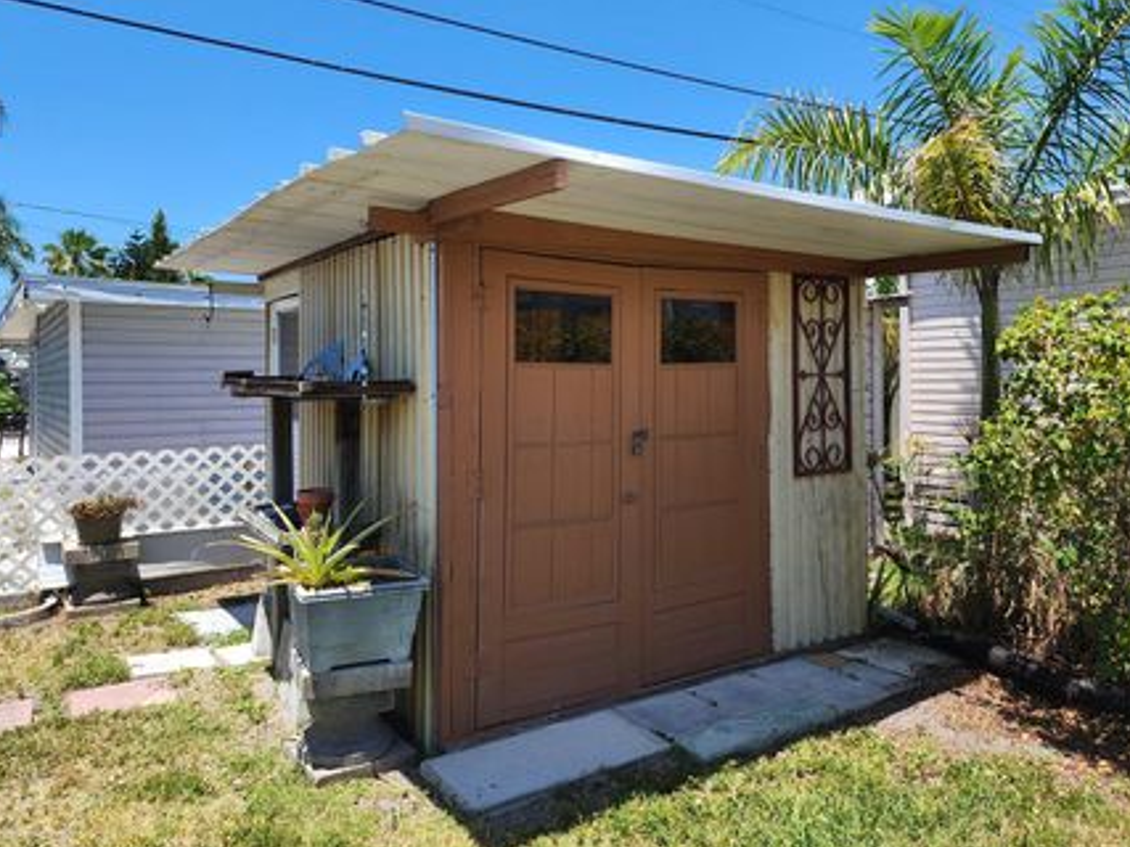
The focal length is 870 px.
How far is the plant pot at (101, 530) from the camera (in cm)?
628.9
